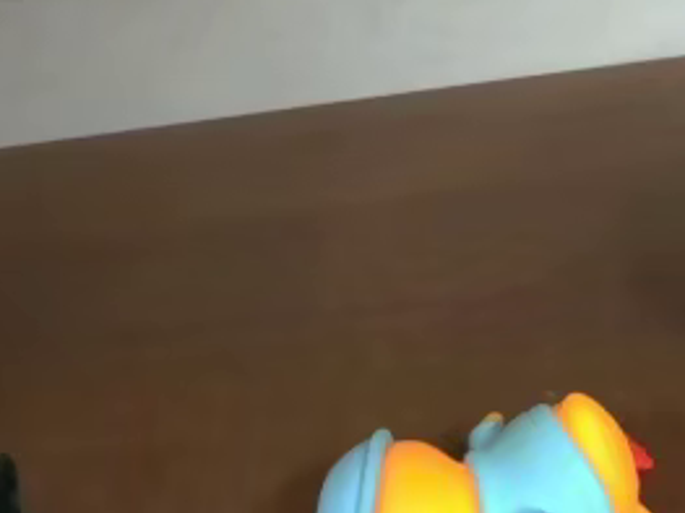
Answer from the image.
Is the camera more than 300 mm away from the point at 610,131? Return a boolean. -> true
Is the point at 509,50 more than 1000 mm from where the picture was taken? Return a boolean. -> false
From this vantage point, how far off is the point at 201,207? Tell me briefly. -> The depth is 546 mm.
